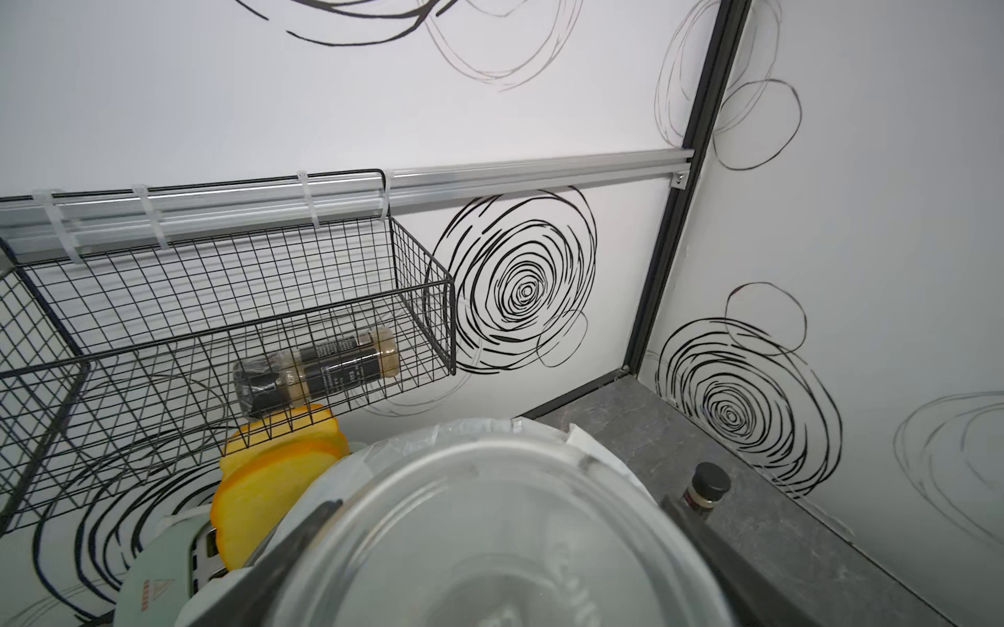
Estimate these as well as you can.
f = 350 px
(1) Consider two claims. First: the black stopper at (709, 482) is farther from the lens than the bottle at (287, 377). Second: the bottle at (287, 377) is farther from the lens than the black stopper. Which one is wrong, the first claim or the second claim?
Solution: The second claim
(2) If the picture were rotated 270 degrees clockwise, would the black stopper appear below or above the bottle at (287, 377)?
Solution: Above
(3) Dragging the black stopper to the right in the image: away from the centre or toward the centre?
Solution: Away from the centre
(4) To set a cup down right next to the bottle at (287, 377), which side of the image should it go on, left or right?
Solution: Left
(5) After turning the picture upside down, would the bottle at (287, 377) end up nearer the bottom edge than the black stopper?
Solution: Yes
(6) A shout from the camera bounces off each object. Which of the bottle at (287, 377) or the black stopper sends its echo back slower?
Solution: The black stopper
